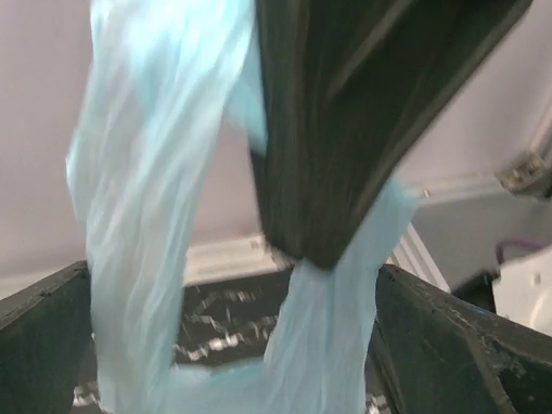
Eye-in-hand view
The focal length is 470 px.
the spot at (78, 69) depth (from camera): 16.7 inches
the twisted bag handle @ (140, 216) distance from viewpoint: 4.2 inches
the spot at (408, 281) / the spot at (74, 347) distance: 3.7 inches
